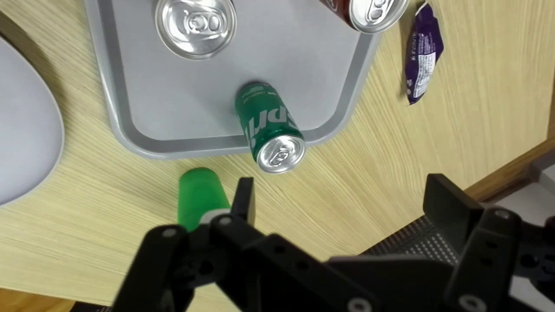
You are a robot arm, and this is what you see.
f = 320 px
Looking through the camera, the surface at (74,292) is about 55.2 centimeters away.
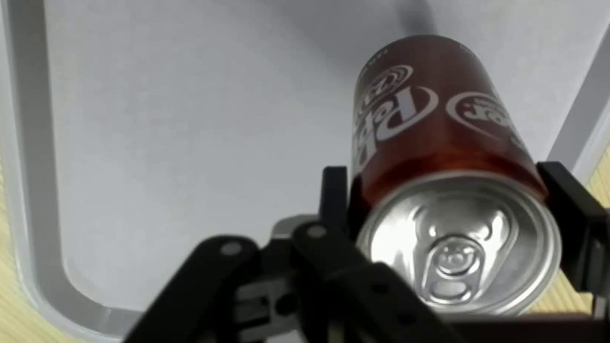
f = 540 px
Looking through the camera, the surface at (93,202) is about 32.7 centimeters away.
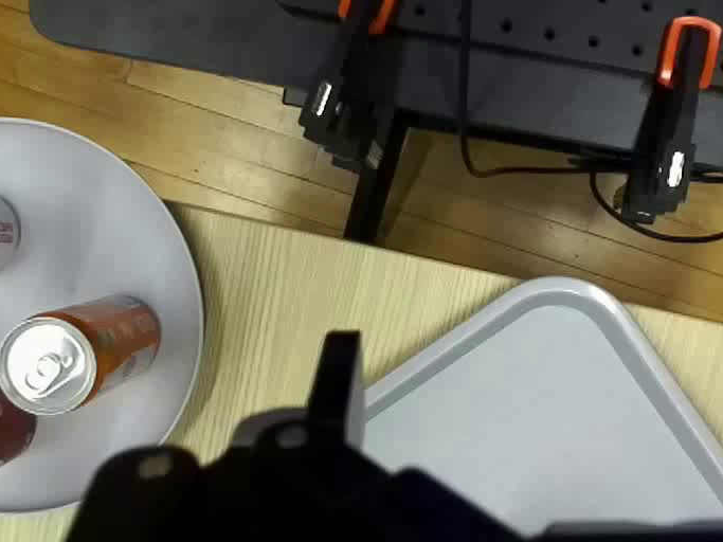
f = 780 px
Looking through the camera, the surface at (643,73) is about 45.1 centimeters away.
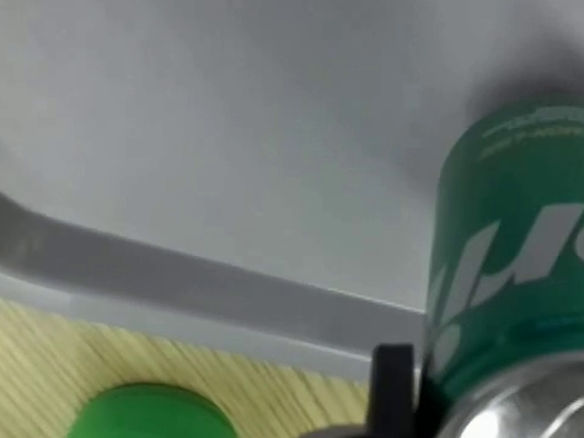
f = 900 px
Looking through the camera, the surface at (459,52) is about 22.7 centimeters away.
